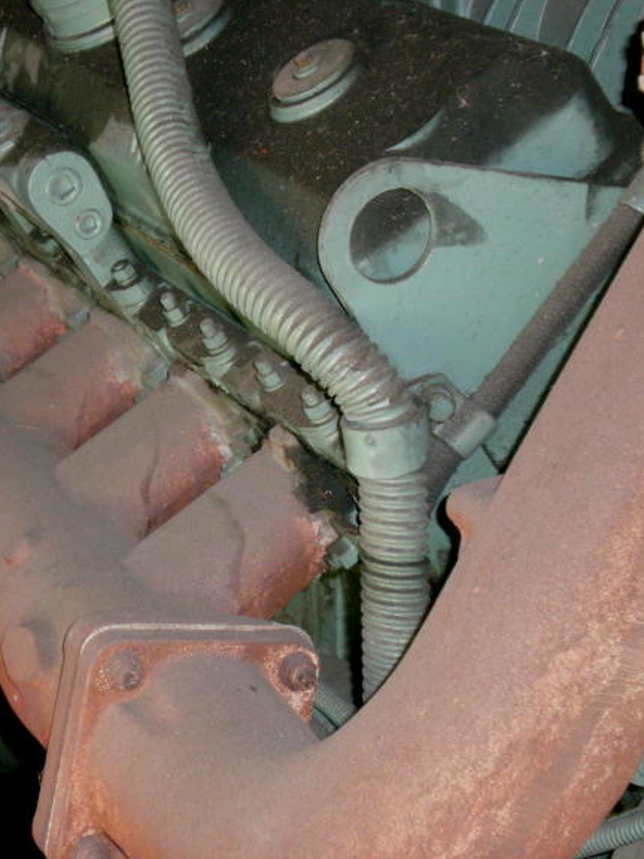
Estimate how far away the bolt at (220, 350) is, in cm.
182.0
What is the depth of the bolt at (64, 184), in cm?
194.0
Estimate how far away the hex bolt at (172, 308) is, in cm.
187.0
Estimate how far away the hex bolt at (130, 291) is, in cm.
194.0
